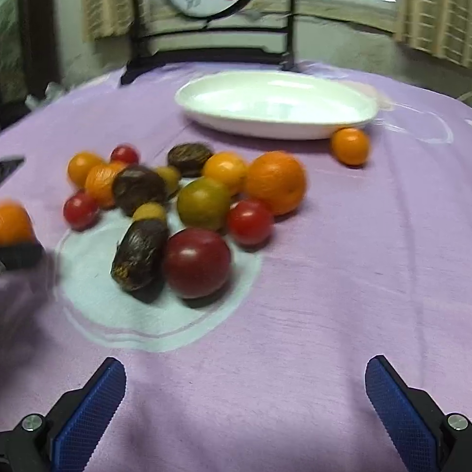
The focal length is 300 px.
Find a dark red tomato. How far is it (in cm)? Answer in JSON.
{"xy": [197, 258], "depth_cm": 14.7}
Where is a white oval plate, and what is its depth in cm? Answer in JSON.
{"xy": [275, 105], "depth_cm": 36.0}
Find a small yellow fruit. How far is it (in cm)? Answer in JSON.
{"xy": [151, 208], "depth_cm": 19.0}
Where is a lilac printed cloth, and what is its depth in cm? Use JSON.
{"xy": [245, 453], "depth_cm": 11.5}
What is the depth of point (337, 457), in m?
0.11
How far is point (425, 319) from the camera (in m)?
0.16
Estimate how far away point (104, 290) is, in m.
0.17
